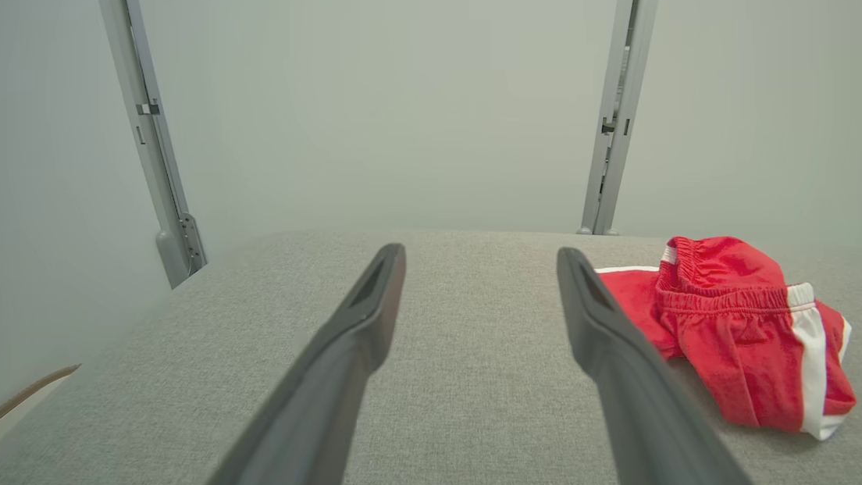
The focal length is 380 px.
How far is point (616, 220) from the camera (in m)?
0.922
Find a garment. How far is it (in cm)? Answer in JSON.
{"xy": [739, 332], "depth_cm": 26.1}
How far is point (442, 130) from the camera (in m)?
0.847
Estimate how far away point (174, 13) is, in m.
0.758
